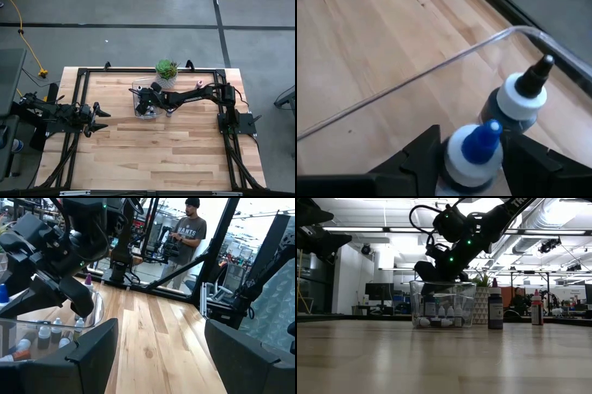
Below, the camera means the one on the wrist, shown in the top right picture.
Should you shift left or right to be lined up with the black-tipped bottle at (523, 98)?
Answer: Right
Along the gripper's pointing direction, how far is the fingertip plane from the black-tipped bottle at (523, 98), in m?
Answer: Approx. 0.010 m
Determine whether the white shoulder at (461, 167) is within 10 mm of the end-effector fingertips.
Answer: No
